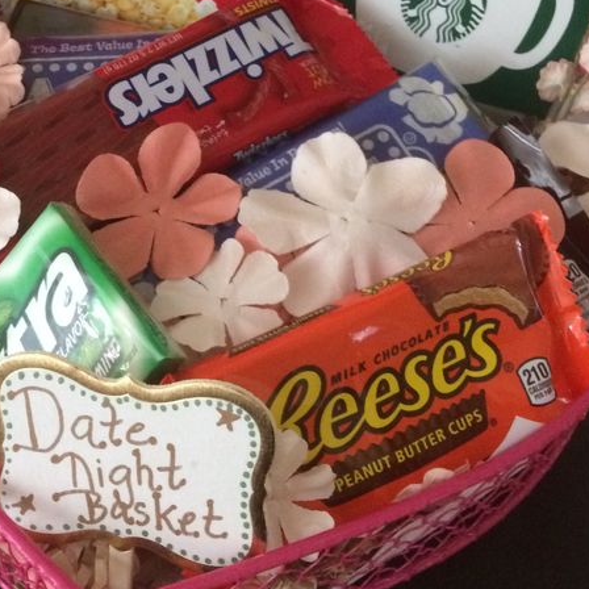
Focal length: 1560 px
Looking at this photo, is the twizzlers candy package at <191, 87> or the point at <115, 392> farther from where the picture was taken?
The twizzlers candy package at <191, 87> is the farther one.

Which is at less depth: the point at <260, 36> or the point at <447, 387>?
The closer one is the point at <447, 387>.

please estimate depth for the orange candy wrapper at <424, 366>
That's 510 mm.

depth of the point at <199, 291>
I'd estimate 530 mm.

